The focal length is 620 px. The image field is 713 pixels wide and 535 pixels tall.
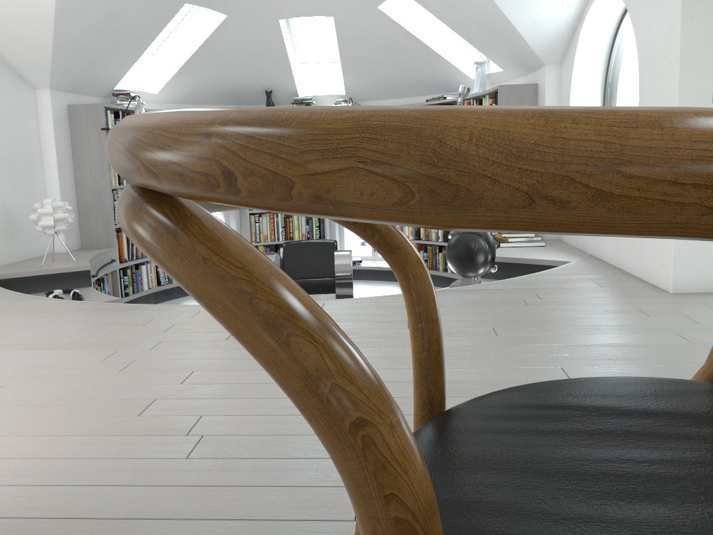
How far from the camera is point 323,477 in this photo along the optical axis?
1.40m

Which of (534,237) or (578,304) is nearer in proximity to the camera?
(578,304)

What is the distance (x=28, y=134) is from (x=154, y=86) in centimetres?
170

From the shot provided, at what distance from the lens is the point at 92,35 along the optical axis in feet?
16.8

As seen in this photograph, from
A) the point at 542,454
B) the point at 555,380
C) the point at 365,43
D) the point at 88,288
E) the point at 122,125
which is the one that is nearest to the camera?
the point at 122,125

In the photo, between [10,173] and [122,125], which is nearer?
[122,125]

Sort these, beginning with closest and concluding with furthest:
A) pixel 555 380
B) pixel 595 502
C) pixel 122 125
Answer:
pixel 122 125 < pixel 595 502 < pixel 555 380

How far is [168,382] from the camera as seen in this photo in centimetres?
207

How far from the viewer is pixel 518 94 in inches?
216

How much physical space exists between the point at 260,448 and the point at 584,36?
4.18 metres

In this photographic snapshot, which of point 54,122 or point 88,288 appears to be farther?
point 54,122

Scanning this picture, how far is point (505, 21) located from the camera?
4676 mm

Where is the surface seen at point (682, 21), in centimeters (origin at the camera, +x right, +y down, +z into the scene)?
(156, -109, 296)

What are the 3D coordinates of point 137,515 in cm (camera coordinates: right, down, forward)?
(-45, 55, 128)

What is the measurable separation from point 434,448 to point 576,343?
80.7 inches

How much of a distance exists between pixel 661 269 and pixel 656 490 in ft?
10.5

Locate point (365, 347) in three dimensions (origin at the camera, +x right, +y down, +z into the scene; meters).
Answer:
(0.03, 0.38, 2.40)

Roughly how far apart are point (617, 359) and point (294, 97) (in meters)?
5.89

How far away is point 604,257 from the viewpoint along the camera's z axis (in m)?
4.18

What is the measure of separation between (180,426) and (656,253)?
8.76ft

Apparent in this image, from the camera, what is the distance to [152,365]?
2266 millimetres

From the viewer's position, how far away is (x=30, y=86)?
5.43 meters

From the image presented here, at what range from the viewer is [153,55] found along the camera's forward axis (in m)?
6.64
